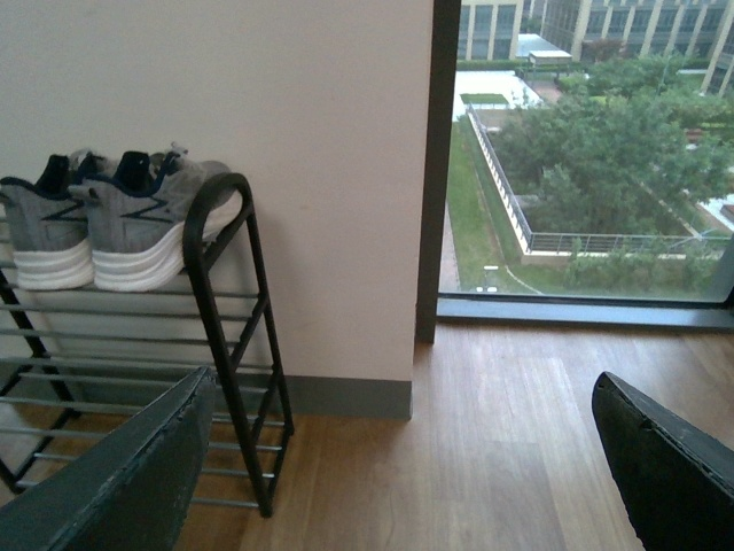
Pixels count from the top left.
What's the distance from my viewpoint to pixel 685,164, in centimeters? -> 94.5 centimeters
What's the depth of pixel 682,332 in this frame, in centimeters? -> 113.1 centimeters
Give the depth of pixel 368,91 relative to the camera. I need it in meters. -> 0.554 meters
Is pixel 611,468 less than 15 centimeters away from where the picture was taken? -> Yes
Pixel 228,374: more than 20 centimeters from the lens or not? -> Yes
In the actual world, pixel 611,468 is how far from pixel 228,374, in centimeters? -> 47.7 centimeters
